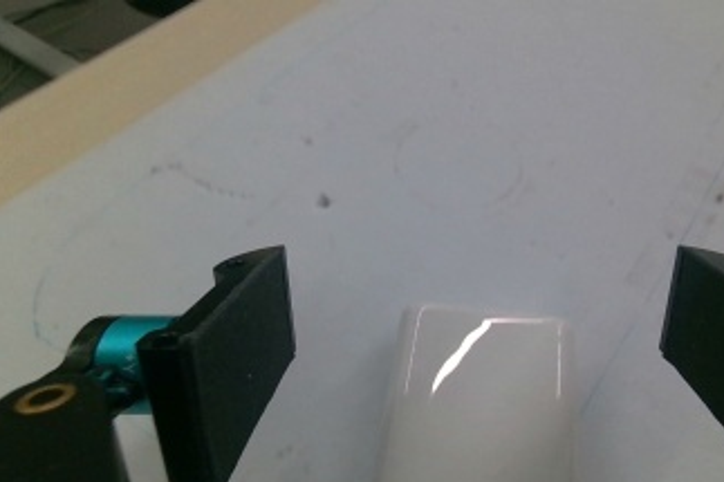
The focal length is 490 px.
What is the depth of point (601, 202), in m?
0.183
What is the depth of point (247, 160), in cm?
19.1
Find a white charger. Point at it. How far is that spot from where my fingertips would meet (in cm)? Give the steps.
Where the fingertips would meet: at (476, 301), depth ≈ 11.4 cm
White charger: at (478, 436), depth ≈ 11.1 cm
Forward = object depth − fingertip depth = 11.1 − 11.4 = -0.3 cm
Right of the fingertips ≈ 0.0 cm
Down from the fingertips ≈ 3.1 cm
Total distance = √(forward² + right² + down²) = √((-0.3)² + 0.0² + 3.1²) = 3.1 cm
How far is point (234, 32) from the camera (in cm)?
23.6
